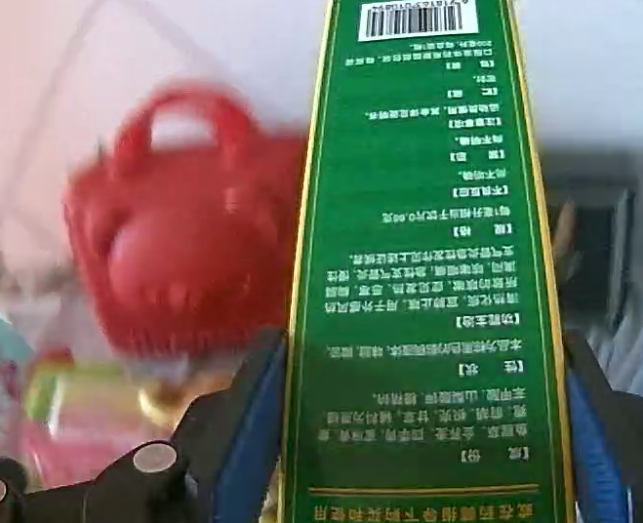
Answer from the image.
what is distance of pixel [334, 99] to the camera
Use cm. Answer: Roughly 14.7 cm
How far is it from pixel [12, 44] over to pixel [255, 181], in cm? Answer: Roughly 49.5 cm
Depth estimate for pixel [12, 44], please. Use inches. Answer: Roughly 29.9 in
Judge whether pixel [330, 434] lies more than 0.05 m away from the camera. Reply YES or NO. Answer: YES
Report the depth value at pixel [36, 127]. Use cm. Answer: Roughly 81.7 cm
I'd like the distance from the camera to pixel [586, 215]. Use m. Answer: Roughly 0.550 m
